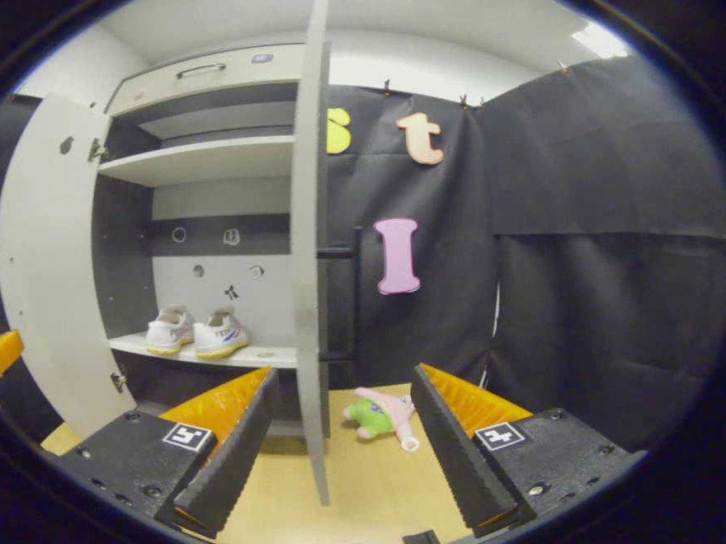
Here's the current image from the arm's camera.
Which sits closer to the camera, the spot at pixel (247, 298) or the spot at pixel (215, 144), in this frame?
The spot at pixel (215, 144).
Is the spot at pixel (183, 205) in front of the spot at pixel (357, 140), as seen from the camera? (yes/no)
Yes.
What's farther from the viewpoint: the spot at pixel (355, 449) or the spot at pixel (142, 377)?
The spot at pixel (355, 449).
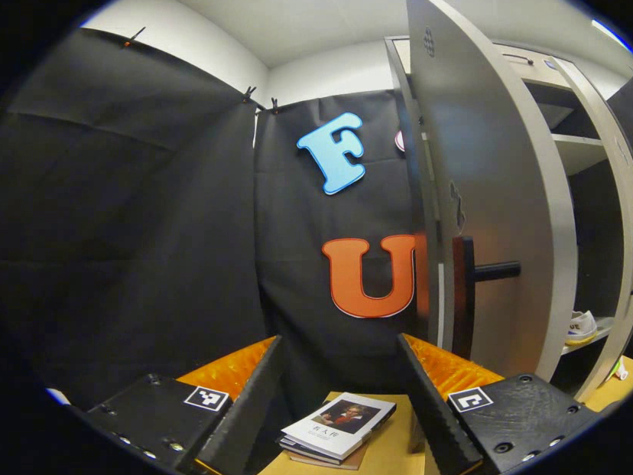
Which sits closer to the camera, the spot at pixel (293, 316) or the spot at pixel (370, 57), in this frame?
The spot at pixel (293, 316).
What's farther from the viewpoint: the spot at pixel (154, 137) or the spot at pixel (266, 232)?
The spot at pixel (266, 232).
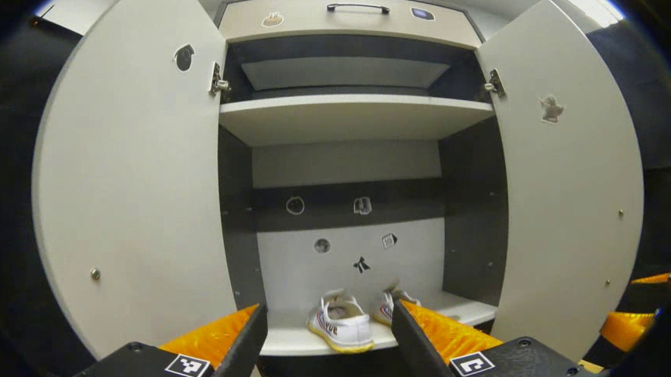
Which sits closer to the camera, the spot at pixel (176, 113) or the spot at pixel (285, 121), in this frame?
The spot at pixel (176, 113).
What's farther from the viewpoint: the spot at pixel (524, 131) or the spot at pixel (146, 219)?
The spot at pixel (524, 131).
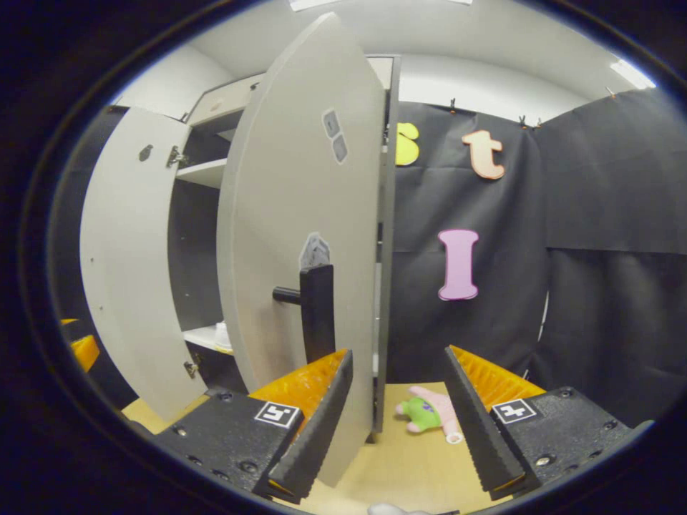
Which sits closer to the camera, the spot at pixel (573, 221) or the spot at pixel (539, 342), in this frame?
The spot at pixel (573, 221).
